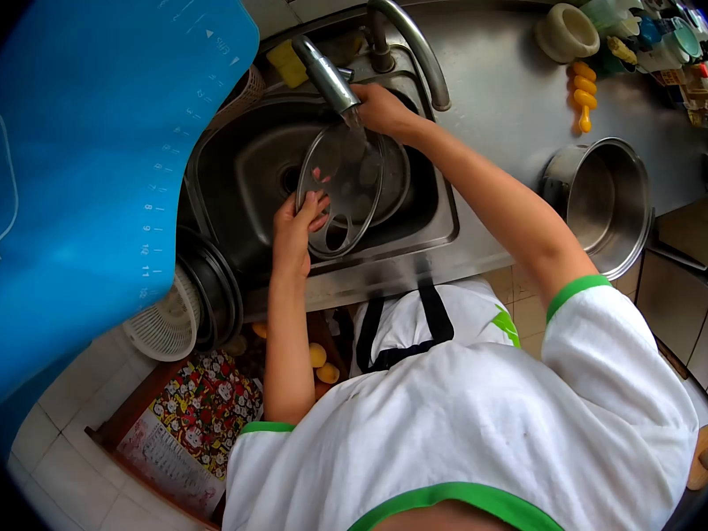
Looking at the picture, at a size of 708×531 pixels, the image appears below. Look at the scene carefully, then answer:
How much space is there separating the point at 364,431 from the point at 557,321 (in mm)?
183

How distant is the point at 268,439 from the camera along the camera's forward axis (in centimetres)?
25.1

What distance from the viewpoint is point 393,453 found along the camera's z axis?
0.166 meters

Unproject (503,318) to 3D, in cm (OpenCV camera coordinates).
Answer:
(23.3, 8.6, 37.4)

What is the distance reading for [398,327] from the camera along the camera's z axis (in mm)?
391

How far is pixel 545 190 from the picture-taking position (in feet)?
1.070

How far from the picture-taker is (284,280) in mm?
345

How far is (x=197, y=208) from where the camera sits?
543mm

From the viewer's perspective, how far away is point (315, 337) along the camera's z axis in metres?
0.756

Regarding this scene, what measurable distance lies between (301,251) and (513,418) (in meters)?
0.303

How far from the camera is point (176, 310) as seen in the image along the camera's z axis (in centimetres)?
52.5

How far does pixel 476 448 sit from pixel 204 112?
0.253 meters

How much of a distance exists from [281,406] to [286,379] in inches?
1.56

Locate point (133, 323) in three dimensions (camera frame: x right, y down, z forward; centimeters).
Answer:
(-54.1, 14.8, 49.4)

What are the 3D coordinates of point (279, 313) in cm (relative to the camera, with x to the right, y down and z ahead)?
(-9.7, 6.3, 34.4)

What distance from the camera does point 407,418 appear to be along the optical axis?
18.4 cm
